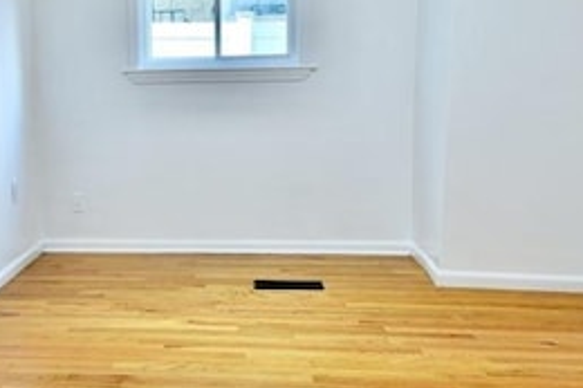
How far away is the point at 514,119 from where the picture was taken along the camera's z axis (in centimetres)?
331

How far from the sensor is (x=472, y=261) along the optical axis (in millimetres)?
3419

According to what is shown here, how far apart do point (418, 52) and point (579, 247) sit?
1321 mm

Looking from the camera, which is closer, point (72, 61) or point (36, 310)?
point (36, 310)

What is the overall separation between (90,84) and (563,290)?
278 centimetres

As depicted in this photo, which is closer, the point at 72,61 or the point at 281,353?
the point at 281,353

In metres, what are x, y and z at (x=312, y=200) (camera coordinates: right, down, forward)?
(0.10, 0.04, 3.91)

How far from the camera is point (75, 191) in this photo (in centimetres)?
377

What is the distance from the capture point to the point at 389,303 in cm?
310

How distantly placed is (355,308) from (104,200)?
1719mm

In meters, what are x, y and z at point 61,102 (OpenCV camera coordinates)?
(-1.42, -0.57, 3.67)

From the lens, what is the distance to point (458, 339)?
270 centimetres

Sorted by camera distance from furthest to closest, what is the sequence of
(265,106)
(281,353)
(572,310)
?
(265,106)
(572,310)
(281,353)

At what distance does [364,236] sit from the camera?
3971mm

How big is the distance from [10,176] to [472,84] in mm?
2405

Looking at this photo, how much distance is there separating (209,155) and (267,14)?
0.91m

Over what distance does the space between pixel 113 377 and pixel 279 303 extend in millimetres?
1051

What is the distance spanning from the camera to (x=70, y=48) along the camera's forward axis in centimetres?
364

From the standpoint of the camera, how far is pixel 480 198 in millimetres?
3379

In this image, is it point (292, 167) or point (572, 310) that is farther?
point (292, 167)

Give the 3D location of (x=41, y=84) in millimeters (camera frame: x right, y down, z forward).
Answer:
(-1541, -679, 3640)

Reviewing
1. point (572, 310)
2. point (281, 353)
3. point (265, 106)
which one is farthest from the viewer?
point (265, 106)

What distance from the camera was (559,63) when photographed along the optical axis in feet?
10.7
